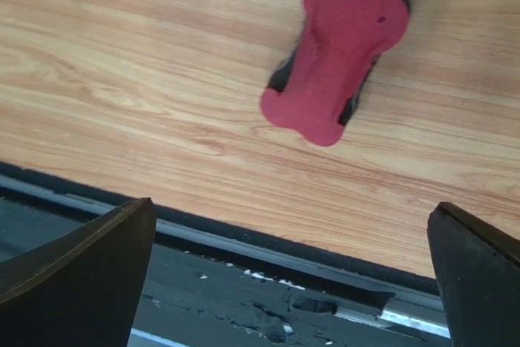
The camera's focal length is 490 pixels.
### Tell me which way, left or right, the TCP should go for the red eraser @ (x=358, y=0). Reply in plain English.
With the gripper as reference, the red eraser @ (x=358, y=0) sits to the right.

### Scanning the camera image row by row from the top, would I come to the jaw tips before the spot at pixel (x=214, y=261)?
Yes.

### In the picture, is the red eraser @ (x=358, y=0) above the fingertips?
Yes.

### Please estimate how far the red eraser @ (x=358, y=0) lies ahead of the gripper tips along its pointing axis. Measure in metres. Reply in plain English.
Along where the gripper points, the separation between its tips and the red eraser @ (x=358, y=0) is 0.062 m.

